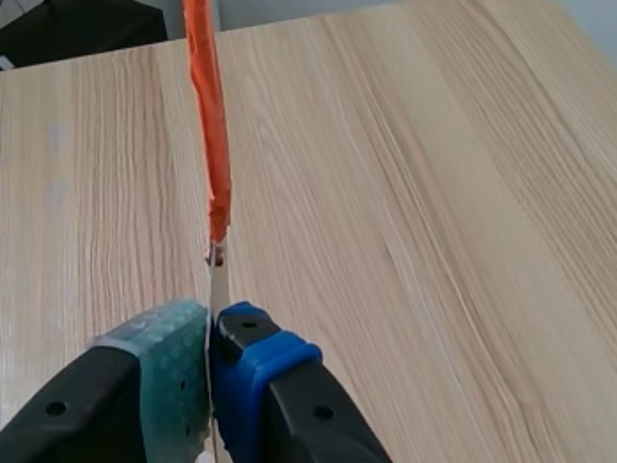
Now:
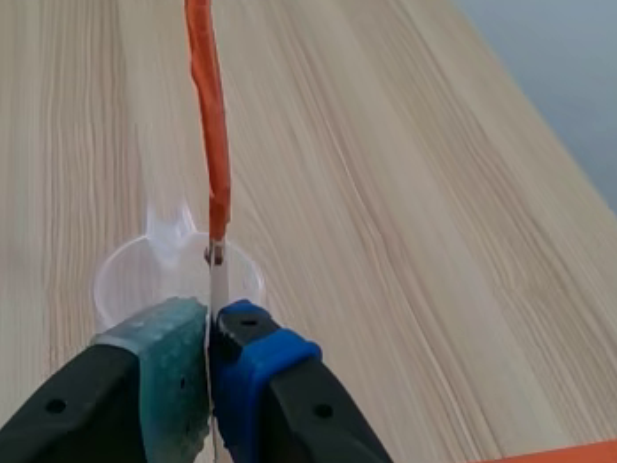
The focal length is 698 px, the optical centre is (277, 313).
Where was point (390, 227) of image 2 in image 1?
[527, 385]
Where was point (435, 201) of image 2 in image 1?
[583, 334]
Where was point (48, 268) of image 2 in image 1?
out of view
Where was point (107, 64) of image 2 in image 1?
[152, 174]
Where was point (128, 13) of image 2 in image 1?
[174, 97]
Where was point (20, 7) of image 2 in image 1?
[51, 108]
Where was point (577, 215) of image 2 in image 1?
out of view
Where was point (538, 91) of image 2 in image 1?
out of view
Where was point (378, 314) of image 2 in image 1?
out of view
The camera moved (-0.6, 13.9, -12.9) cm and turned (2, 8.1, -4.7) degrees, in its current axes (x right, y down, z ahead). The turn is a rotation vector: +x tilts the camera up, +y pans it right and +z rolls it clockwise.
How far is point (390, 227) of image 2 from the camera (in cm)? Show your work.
Match in image 1: (527, 385)
Lens distortion: small
Without the rotation = (527, 385) rotated by (-2, -8.1, 4.7) degrees = (414, 422)
Disparity in y = 422 - 227 = 195 px
Pixels from centre = 422 - 313 = 109 px
Depth = (focal length × move down - pixels from centre × move ahead) / disparity = (698 × 13.9 - 109 × (-12.9)) / 195 = (9702.2 - (-1406.1)) / 195 = 11108.3 / 195 = 57.0 cm
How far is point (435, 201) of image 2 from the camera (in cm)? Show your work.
Match in image 1: (583, 334)
Lens distortion: small
Without the rotation = (583, 334) rotated by (-2, -8.1, 4.7) degrees = (469, 377)
Disparity in y = 377 - 201 = 176 px
Pixels from centre = 377 - 313 = 64 px
Depth = (focal length × move down - pixels from centre × move ahead) / disparity = (698 × 13.9 - 64 × (-12.9)) / 176 = (9702.2 - (-825.6)) / 176 = 10527.8 / 176 = 59.8 cm
